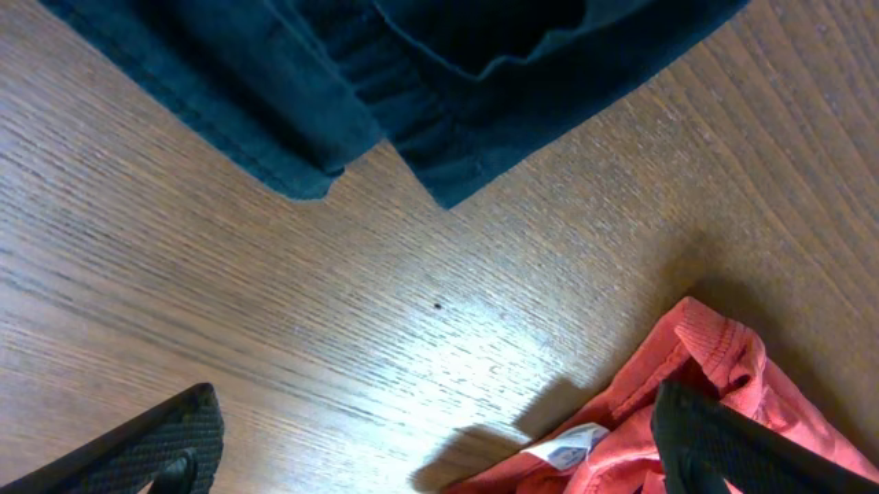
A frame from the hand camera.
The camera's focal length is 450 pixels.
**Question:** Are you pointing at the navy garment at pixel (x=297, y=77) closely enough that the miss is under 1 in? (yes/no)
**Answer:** No.

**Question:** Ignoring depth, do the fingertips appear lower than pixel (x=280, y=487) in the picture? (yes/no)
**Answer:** No.

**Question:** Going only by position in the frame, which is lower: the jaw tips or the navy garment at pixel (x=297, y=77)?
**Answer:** The jaw tips.

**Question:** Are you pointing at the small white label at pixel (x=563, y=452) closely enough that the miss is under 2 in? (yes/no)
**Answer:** No.

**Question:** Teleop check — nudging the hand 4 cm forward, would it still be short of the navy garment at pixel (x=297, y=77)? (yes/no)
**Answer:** No.

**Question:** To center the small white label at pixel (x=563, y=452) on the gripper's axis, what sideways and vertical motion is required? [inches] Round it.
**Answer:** 2 in to the right; 4 in down.

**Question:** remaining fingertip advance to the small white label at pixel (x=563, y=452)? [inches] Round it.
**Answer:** 3 in.

